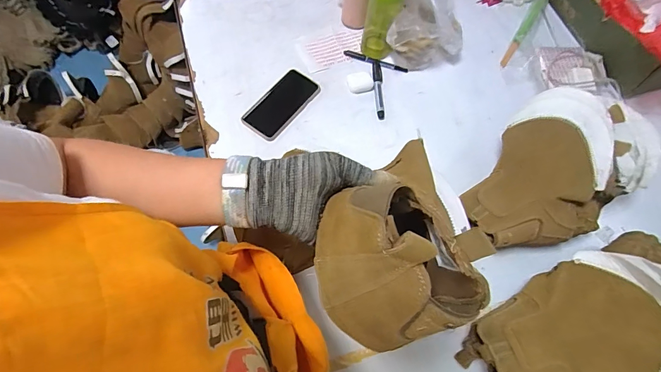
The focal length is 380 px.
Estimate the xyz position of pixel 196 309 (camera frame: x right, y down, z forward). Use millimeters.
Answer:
(-94, 87, 267)

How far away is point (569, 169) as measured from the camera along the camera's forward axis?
597 millimetres

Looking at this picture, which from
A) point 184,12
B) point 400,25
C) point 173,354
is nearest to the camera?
point 173,354

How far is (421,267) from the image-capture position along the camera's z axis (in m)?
0.251

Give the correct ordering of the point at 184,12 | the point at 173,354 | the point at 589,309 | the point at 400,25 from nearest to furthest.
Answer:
the point at 173,354, the point at 589,309, the point at 400,25, the point at 184,12

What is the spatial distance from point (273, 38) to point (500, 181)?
57.0 centimetres

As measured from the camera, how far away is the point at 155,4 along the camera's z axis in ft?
4.701

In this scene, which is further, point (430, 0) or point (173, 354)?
point (430, 0)

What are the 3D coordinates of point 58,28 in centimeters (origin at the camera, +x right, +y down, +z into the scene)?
(-125.6, -72.8, 174.2)

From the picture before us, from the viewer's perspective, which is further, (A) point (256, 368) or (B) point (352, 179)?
(B) point (352, 179)

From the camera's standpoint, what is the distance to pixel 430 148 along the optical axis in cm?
76.4

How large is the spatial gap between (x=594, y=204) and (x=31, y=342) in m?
0.739

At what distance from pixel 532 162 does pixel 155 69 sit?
150.1cm

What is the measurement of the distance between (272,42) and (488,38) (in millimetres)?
507

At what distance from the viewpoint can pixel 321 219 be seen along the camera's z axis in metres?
0.356

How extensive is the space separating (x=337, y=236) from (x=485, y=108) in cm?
62.3

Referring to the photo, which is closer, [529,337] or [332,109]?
[529,337]

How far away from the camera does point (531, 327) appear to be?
518mm

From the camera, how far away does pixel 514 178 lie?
24.78 inches

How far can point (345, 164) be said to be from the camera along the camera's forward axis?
1.116ft

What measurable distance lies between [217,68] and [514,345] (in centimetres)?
73.6

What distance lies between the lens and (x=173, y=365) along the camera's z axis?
22.9 cm

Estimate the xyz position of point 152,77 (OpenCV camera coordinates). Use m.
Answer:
(-0.758, -0.462, 1.607)
